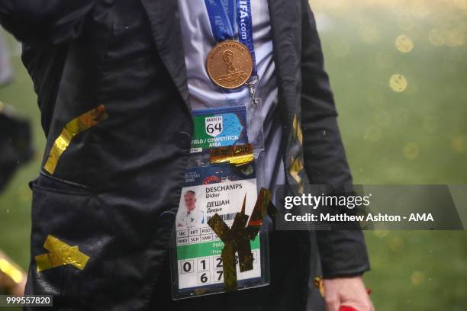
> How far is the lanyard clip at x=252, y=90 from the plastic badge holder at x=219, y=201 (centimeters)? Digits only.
13.3
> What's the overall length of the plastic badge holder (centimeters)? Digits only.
21.4
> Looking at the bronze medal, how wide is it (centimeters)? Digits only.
5.2
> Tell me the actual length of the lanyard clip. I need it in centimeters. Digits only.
3.7
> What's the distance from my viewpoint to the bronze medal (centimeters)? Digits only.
93.3
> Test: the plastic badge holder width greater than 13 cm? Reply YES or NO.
NO.
